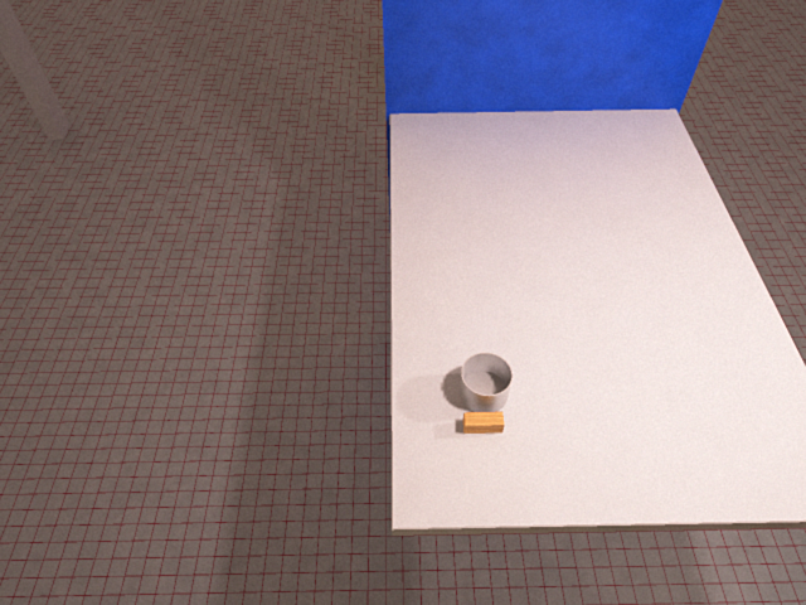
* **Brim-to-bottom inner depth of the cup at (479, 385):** 0.054m
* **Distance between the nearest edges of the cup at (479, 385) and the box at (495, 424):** 0.011m
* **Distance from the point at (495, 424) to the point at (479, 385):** 0.091m
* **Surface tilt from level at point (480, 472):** 0 deg
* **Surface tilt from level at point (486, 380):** 1 deg
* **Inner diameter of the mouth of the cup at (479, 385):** 0.080m
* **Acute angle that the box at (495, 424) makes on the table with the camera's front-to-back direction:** 89 deg
